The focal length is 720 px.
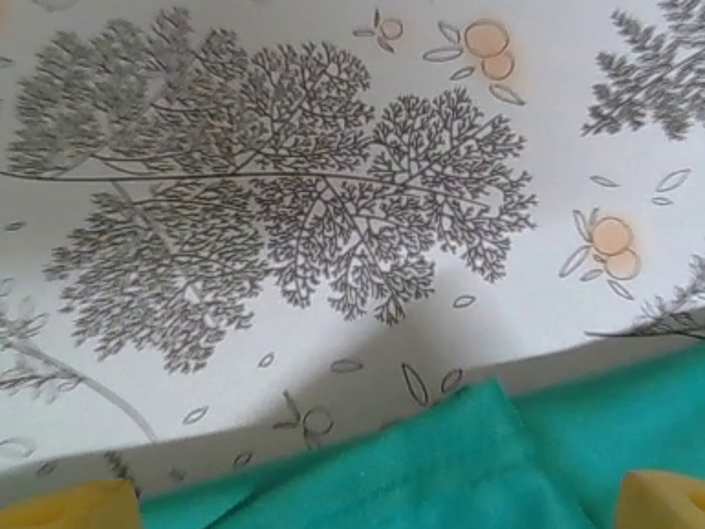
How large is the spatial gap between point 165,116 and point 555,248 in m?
0.104

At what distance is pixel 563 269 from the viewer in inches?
7.02

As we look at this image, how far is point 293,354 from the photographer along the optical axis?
0.577 ft

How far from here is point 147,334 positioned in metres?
0.175

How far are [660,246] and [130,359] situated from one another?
13.5 centimetres

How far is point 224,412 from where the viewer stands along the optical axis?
0.175 meters

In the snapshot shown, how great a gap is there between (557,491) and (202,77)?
0.432 feet

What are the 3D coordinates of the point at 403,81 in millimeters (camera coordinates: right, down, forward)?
(13, -47, 181)

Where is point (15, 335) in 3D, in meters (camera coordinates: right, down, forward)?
(-0.082, 0.017, 0.175)

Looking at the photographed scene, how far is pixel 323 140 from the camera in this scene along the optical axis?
180mm

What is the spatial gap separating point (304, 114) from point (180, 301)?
5.6 centimetres

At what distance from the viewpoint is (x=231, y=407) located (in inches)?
6.88

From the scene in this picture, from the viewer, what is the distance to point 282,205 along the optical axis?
0.585 ft

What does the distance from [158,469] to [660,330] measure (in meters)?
0.128

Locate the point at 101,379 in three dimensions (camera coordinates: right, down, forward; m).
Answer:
(-0.061, 0.028, 0.175)

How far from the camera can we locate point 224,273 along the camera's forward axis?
177 millimetres

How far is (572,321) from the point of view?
17.8 cm

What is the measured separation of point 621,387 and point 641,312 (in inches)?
0.81
